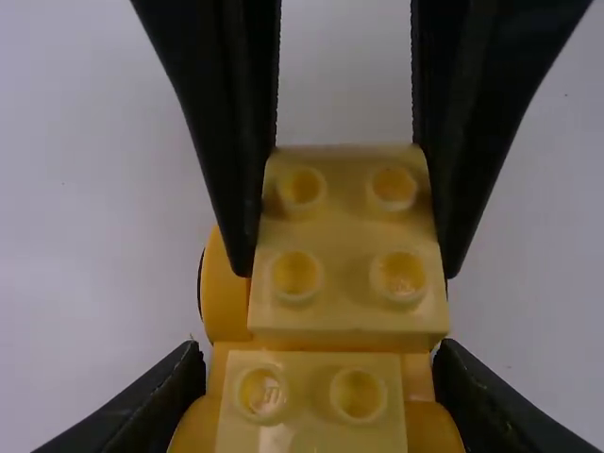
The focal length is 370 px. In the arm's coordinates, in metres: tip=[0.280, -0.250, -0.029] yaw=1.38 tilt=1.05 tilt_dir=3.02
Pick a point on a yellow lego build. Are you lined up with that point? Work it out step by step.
Yellow lego build: at (307, 437)
Where the gripper would land if lowered straight down: (311, 363)
Gap right in the picture ≈ 0.003 m
Gap up in the picture ≈ -0.019 m
Picture right, in the arm's axes = (cos(yaw), sin(yaw)) = (cos(1.38), sin(1.38)) = (0.190, 0.982)
Picture up, in the arm's axes = (-sin(yaw), cos(yaw)) = (-0.982, 0.190)
Move = gap right · picture right + gap up · picture up = 0.003 · (0.190, 0.982) + (-0.019) · (-0.982, 0.190) = (0.019, -0.001) m
Target = tip + move = (0.280, -0.250) + (0.019, -0.001) = (0.299, -0.251) m
Length of the move = √(0.019² + (-0.001)²) = 0.019 m
Lined up (within 0.02 m)? 0.019 < 0.02, so yes
